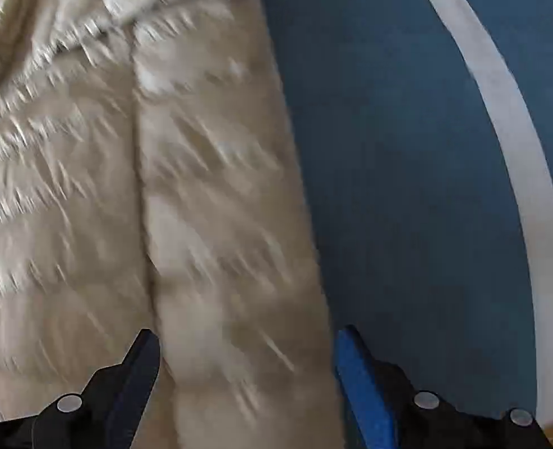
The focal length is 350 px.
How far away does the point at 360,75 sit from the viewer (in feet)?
0.616

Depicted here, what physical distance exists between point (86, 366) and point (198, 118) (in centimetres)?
14.8

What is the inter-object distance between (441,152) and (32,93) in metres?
0.289

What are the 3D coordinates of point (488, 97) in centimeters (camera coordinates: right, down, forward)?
(12.6, -7.6, 16.9)

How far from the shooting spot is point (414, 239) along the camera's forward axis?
6.64 inches

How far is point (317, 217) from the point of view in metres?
0.179

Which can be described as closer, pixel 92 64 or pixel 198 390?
pixel 198 390

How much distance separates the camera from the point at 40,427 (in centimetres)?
5.4

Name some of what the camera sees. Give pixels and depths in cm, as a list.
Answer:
- blue cover [446,162]: 17.1 cm

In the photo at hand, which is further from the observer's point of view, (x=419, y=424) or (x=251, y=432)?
(x=251, y=432)

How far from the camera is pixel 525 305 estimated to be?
0.146 m

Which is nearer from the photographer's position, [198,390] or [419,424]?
[419,424]

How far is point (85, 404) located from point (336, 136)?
6.65 inches

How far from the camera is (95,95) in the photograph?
194 millimetres

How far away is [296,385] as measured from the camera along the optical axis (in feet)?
0.496

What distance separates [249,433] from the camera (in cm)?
14.4

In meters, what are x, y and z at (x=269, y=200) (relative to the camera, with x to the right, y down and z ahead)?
(-0.003, -0.011, 0.166)

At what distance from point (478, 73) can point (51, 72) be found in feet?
0.985
